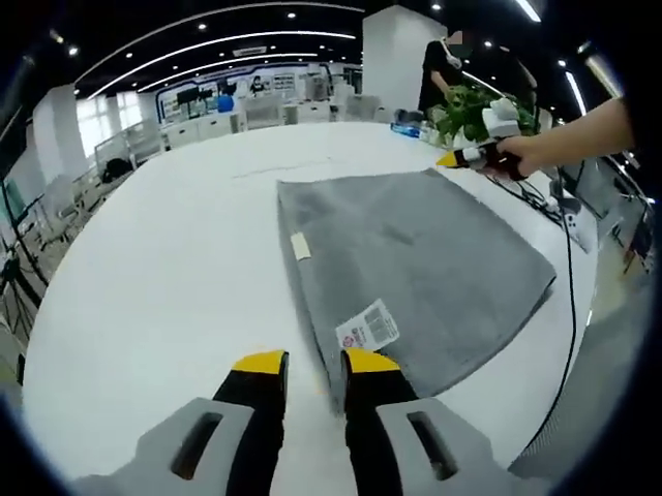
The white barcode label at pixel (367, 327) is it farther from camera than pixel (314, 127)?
No
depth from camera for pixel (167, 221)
11.6 in
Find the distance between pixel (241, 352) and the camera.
6.0 in
